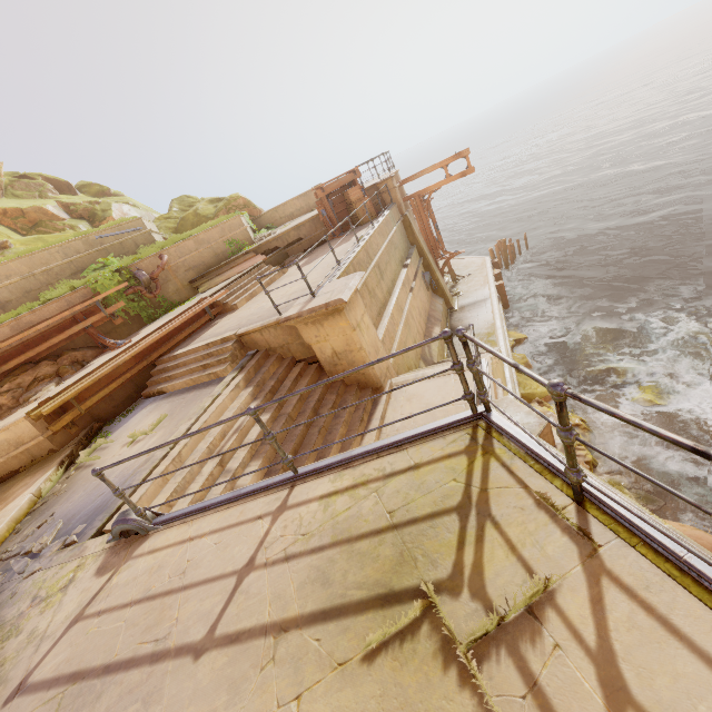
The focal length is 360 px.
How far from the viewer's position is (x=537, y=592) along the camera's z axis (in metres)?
2.10

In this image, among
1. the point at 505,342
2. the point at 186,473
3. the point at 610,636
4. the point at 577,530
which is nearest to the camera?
the point at 610,636

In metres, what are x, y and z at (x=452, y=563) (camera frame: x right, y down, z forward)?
(0.67, 1.45, 2.49)

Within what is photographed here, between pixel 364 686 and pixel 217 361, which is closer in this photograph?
pixel 364 686

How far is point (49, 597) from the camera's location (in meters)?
4.08

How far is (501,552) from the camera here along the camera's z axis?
2412 millimetres

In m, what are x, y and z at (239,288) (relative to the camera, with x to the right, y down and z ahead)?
(-4.01, -2.32, 12.28)

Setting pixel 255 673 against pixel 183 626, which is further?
pixel 183 626

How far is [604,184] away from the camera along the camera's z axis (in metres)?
32.4

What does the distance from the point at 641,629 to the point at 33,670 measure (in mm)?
4908

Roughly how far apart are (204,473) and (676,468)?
11288mm

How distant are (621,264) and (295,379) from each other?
68.1ft

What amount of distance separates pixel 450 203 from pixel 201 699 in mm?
63216

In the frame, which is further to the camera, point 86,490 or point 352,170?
point 352,170

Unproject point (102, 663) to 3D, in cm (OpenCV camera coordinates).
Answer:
(-215, 262, 303)

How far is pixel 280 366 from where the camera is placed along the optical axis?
8.36 metres

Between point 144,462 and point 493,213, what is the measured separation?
43474 millimetres

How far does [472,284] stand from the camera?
2002 cm

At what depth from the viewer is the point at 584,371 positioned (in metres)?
13.4

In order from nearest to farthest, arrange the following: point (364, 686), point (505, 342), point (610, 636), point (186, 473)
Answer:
point (610, 636) < point (364, 686) < point (186, 473) < point (505, 342)

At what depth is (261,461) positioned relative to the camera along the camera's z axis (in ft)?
19.8

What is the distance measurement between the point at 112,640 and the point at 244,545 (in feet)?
4.34

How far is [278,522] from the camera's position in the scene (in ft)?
11.6
